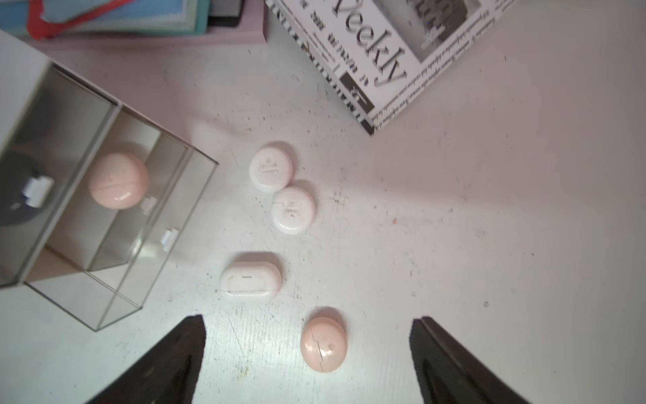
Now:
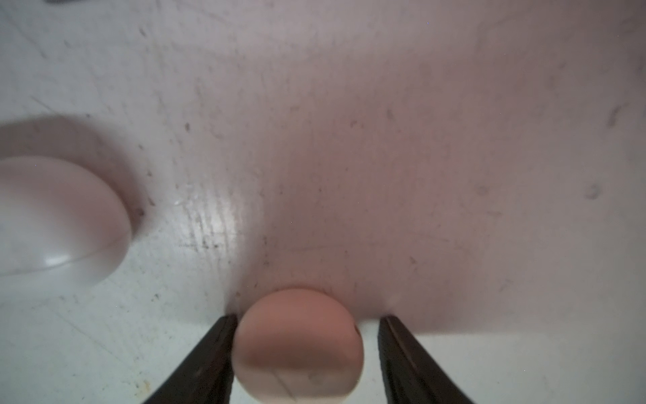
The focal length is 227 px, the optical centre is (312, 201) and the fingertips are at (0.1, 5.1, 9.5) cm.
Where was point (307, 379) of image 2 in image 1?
[327, 355]
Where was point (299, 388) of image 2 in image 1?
[324, 360]
